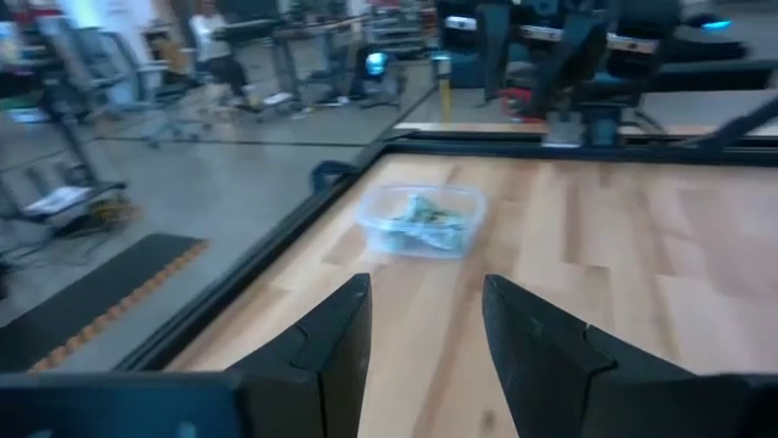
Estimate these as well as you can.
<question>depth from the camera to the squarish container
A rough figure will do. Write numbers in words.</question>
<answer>Forty-four centimetres.</answer>
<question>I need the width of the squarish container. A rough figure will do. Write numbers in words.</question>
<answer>Fourteen centimetres.</answer>
